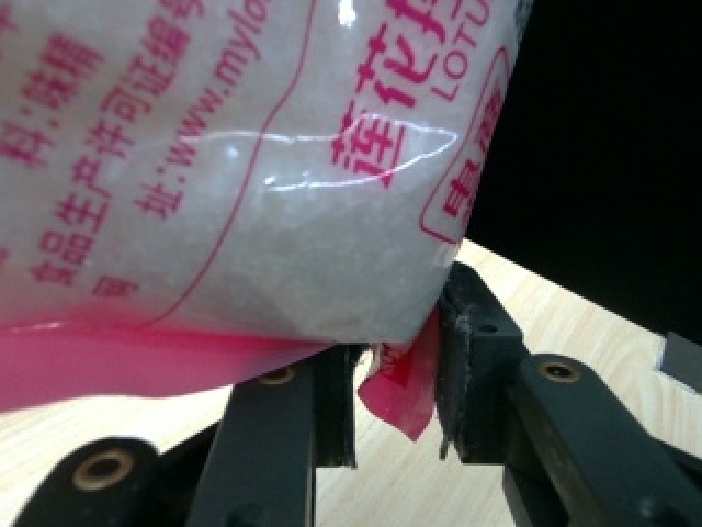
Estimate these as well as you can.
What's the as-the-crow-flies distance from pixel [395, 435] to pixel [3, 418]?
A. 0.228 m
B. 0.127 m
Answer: B
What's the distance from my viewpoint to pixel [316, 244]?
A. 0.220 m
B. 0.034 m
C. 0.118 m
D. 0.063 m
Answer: D
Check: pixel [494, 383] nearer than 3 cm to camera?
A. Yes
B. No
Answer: B
